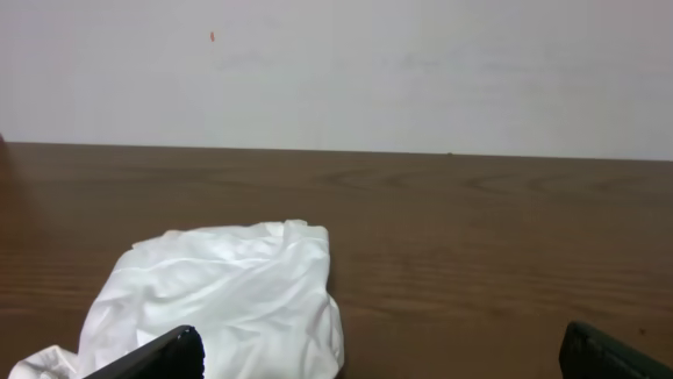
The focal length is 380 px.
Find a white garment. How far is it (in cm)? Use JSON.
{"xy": [223, 279], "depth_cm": 28.1}
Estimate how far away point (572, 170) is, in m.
0.596
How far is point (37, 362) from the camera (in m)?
0.217
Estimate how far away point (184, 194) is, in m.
0.479
